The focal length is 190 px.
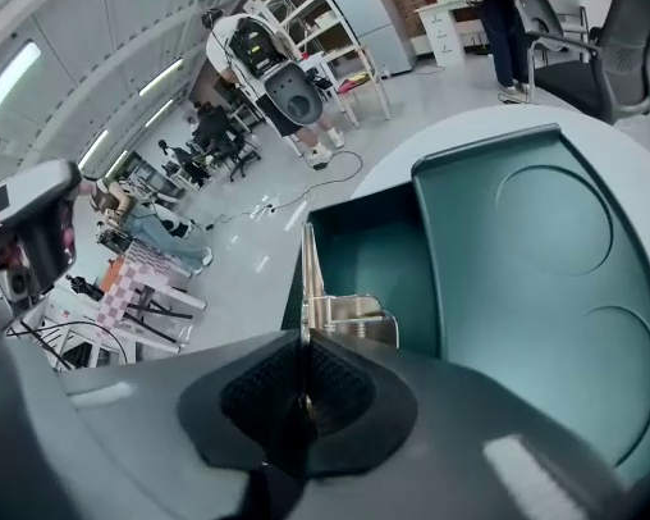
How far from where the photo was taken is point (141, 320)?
1293mm

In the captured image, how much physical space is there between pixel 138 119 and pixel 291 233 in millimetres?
5741

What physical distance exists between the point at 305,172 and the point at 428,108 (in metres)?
1.259

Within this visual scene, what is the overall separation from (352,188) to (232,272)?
120.4 cm

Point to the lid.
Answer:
(548, 278)

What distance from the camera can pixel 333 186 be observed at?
1.391 m

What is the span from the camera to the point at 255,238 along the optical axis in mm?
1608

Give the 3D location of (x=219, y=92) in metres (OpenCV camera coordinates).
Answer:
(-2.718, -4.365, 3.449)

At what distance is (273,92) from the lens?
967 millimetres

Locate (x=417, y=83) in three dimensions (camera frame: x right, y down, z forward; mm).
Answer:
(1077, -1852, 1491)

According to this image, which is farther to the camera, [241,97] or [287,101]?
[241,97]

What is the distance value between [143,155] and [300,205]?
218.72 inches

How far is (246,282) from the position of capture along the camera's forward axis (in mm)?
1391

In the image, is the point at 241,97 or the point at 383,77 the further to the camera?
the point at 241,97

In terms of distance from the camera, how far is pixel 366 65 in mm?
1046

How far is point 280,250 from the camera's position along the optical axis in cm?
135.4

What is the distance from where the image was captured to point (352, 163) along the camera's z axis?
55.12 inches

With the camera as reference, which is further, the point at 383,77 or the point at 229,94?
the point at 229,94
